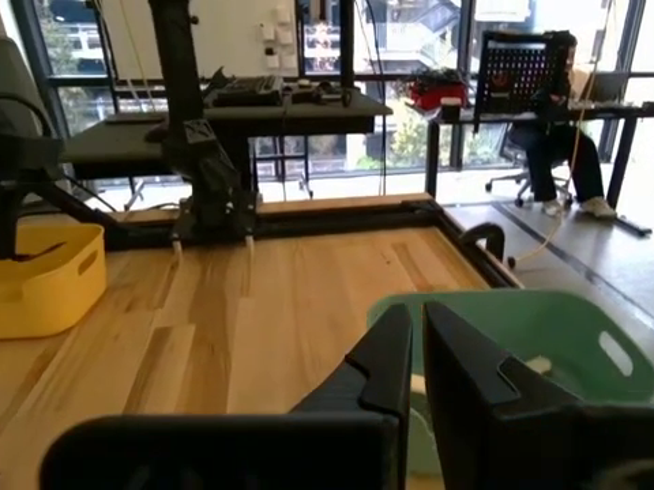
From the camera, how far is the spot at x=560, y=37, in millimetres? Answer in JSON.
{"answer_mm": 2159}
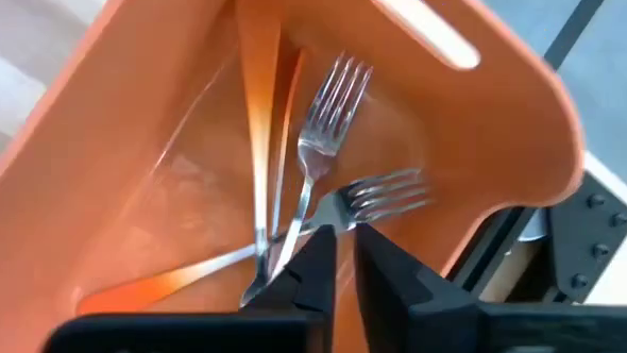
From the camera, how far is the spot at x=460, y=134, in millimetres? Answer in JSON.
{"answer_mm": 160}
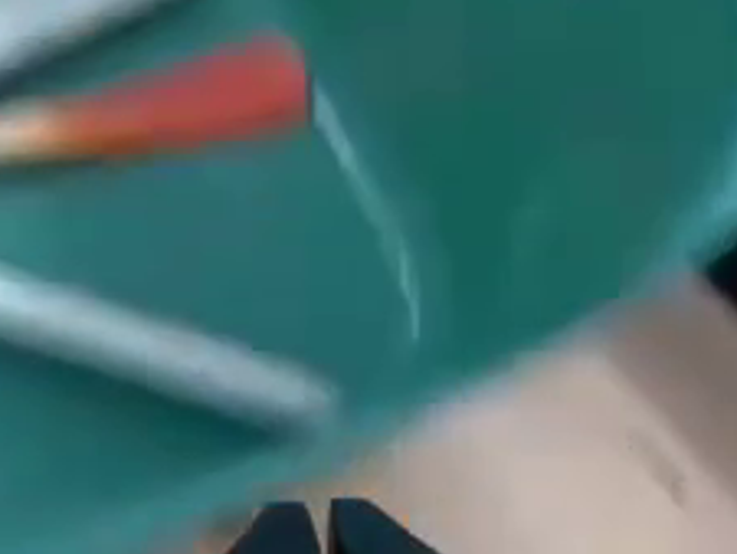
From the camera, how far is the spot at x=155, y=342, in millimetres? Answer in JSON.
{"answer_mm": 156}
